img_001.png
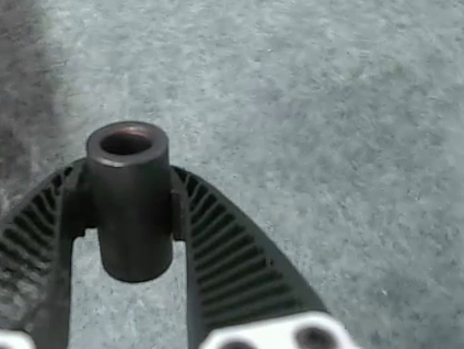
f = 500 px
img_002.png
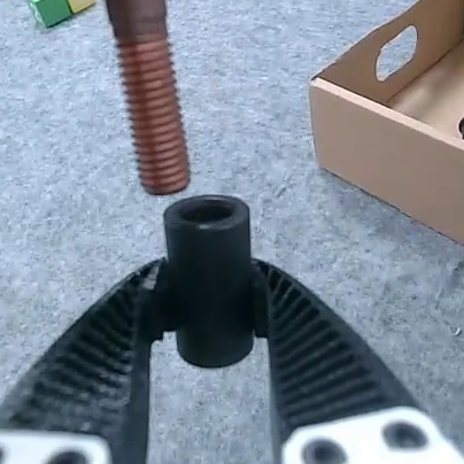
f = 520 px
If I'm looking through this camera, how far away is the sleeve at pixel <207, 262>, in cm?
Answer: 11.6
